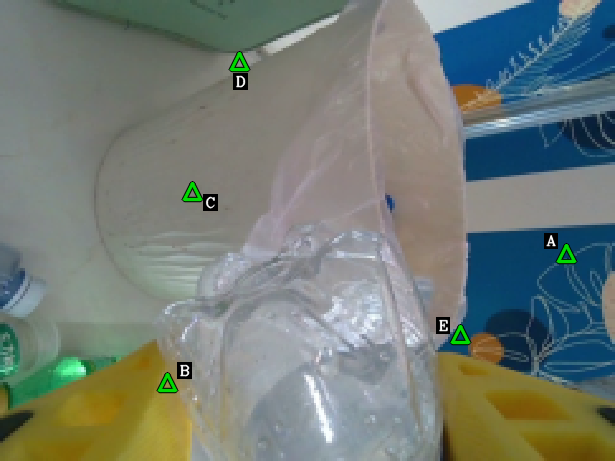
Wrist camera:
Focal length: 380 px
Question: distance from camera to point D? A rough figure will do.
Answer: approximately 566 millimetres

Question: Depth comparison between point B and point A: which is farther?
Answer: point A

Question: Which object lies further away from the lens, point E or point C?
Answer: point E

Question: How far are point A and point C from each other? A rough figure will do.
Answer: approximately 682 millimetres

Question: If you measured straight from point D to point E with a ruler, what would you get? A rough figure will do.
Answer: approximately 632 millimetres

